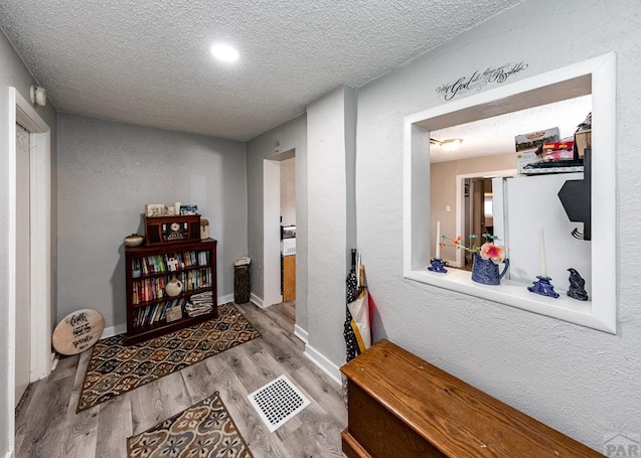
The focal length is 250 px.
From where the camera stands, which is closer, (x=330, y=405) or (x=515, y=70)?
(x=515, y=70)

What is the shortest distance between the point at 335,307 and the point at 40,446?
1975 millimetres

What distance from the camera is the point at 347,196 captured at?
6.29 feet

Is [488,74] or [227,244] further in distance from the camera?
[227,244]

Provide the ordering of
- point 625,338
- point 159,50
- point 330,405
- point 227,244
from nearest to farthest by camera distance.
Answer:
point 625,338, point 159,50, point 330,405, point 227,244

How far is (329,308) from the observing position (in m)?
2.12

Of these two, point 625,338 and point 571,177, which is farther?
point 571,177

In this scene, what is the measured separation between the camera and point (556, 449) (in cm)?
100

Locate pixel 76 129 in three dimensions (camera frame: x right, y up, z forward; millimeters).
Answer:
(-2470, 1009, 2506)

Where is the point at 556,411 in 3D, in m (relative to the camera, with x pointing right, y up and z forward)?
(1.07, -0.83, 1.11)

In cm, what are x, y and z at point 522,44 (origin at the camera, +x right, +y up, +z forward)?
(95, 87, 116)

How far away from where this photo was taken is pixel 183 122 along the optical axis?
2.72 m

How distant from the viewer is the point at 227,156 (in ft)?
11.4

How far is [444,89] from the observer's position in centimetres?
144

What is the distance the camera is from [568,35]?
105cm

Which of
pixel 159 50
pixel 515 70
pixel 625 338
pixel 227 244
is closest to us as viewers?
pixel 625 338

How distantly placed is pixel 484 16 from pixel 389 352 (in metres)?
1.96

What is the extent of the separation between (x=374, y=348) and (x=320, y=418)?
59 centimetres

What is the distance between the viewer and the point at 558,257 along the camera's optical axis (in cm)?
128

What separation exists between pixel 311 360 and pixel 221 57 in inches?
97.0

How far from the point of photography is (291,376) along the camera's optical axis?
2.06 m

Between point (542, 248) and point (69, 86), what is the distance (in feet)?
11.2

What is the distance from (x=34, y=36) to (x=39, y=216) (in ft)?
4.41
